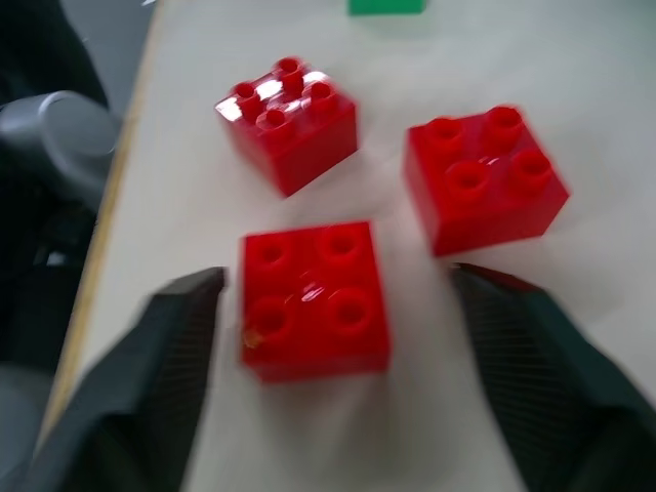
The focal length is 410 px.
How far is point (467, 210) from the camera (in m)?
0.097
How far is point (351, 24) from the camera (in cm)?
17.8
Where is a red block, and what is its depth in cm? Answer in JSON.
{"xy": [290, 122], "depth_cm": 11.3}
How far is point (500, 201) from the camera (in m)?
0.098
